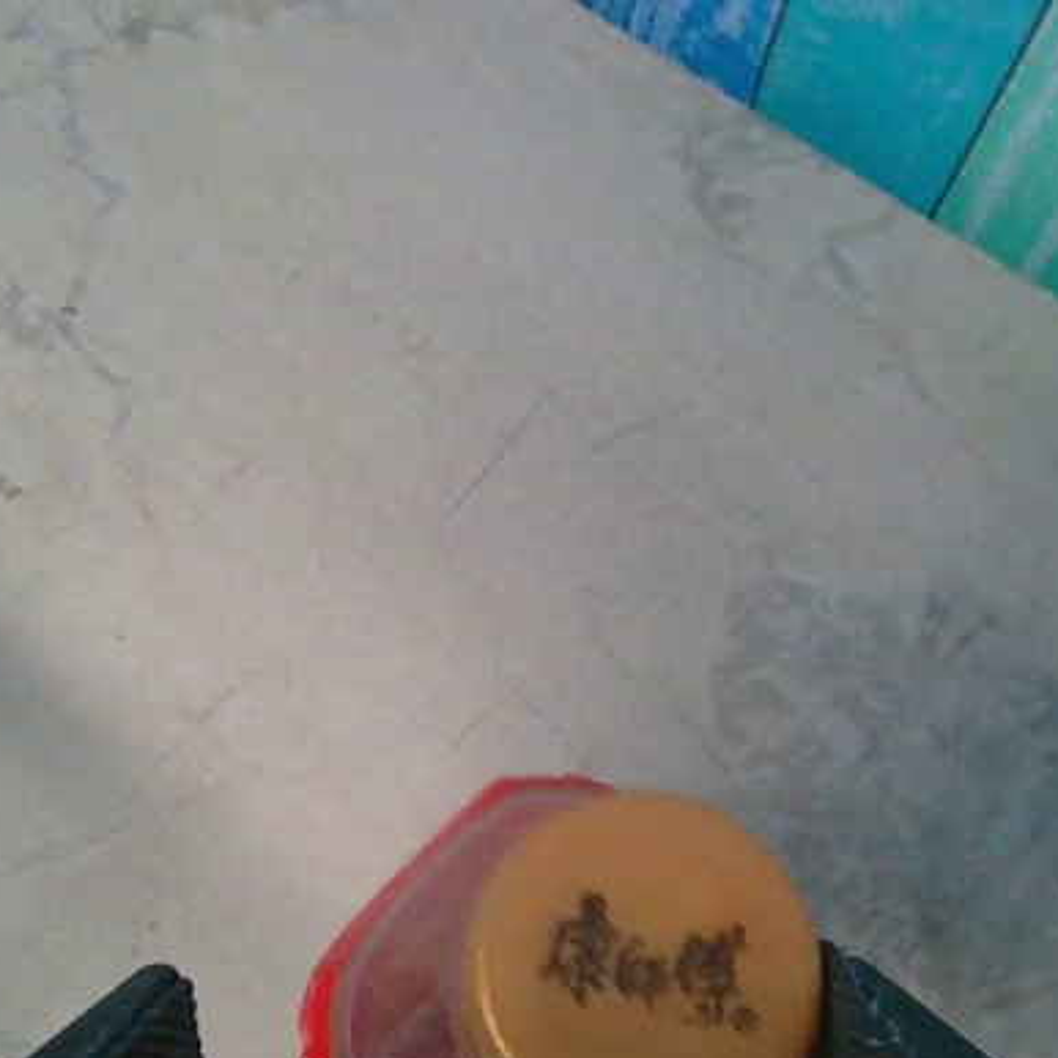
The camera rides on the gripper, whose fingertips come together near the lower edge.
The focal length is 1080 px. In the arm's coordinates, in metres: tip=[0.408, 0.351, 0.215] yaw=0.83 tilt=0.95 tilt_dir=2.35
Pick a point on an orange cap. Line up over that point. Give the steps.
Orange cap: at (634, 966)
Where the gripper would land: (499, 1017)
Offset right in the image ≈ 0.011 m
Offset up in the image ≈ 0.002 m
Image right, in the arm's axes = (cos(yaw), sin(yaw)) = (cos(0.83), sin(0.83)) = (0.675, 0.738)
Image up, in the arm's axes = (-sin(yaw), cos(yaw)) = (-0.738, 0.675)
Move = offset right × image right + offset up × image up = 0.011 × (0.675, 0.738) + 0.002 × (-0.738, 0.675) = (0.006, 0.009) m
Goal = tip + move = (0.408, 0.351) + (0.006, 0.009) = (0.414, 0.360) m
Distance to move = √(0.006² + 0.009²) = 0.011 m
Lined up before the move (within 0.02 m)? 0.011 < 0.02, so yes
